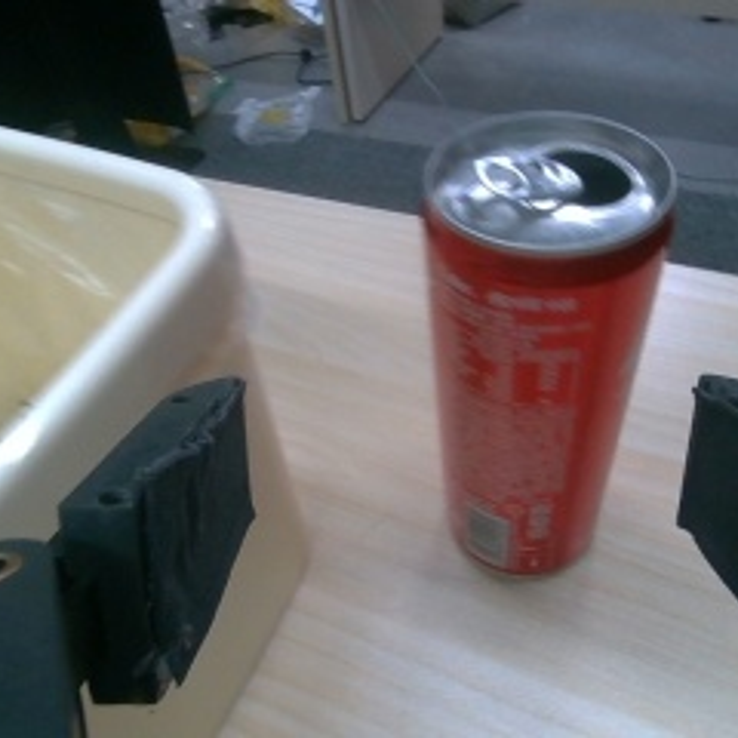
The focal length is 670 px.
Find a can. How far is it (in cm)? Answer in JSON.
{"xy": [548, 182], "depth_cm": 14.8}
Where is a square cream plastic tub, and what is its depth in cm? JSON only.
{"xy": [59, 247], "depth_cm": 19.6}
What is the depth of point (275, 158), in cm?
161.0
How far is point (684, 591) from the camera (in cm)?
23.1
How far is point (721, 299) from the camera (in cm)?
32.3
